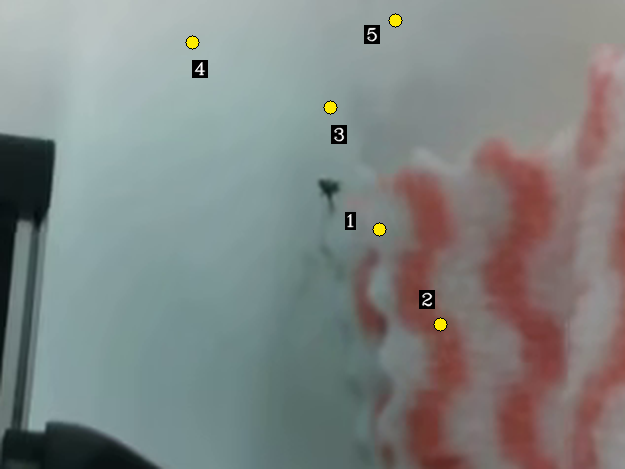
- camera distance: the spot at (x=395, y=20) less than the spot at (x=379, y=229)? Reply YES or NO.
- NO
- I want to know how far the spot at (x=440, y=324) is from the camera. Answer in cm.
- ~16.4 centimeters
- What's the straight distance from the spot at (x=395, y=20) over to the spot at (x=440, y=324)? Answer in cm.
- ~6.0 centimeters
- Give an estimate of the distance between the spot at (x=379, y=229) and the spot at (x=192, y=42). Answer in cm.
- ~6.3 centimeters
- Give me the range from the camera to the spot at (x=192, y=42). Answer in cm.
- ~21.5 centimeters
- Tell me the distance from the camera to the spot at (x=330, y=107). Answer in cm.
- ~20.5 centimeters
